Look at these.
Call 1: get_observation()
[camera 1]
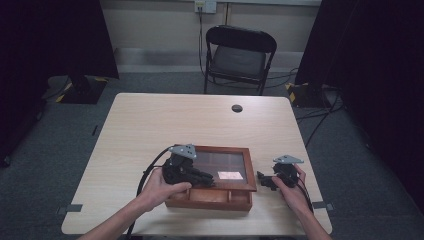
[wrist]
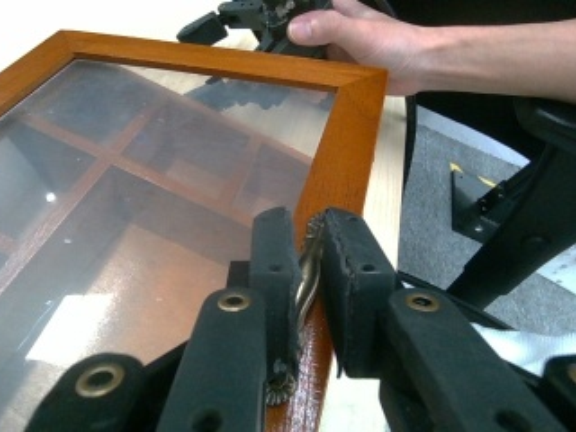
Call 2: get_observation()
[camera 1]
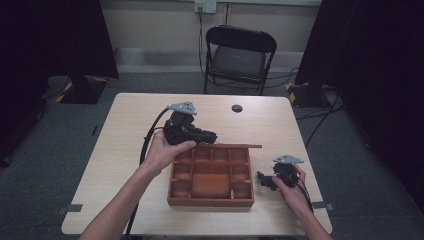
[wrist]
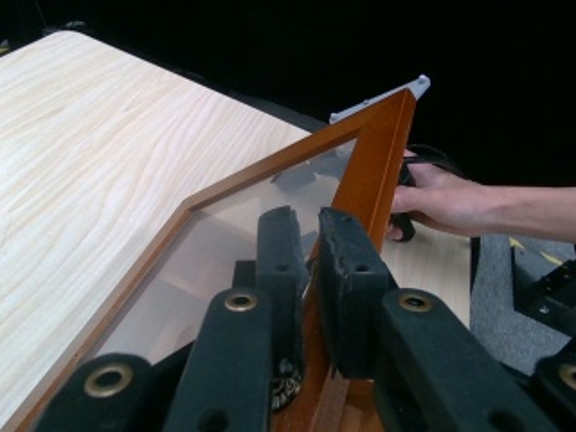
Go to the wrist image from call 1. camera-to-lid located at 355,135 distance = 0.193 metres
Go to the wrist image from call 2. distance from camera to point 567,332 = 1.371 metres
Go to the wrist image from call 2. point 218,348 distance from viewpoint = 0.061 metres
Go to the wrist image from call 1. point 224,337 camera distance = 0.064 metres
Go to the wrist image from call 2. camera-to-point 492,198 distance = 0.363 metres
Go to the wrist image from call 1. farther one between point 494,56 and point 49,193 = point 494,56
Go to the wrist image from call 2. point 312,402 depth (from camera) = 0.084 metres
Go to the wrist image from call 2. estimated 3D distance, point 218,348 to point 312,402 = 0.034 metres
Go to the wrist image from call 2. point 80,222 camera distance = 0.337 metres
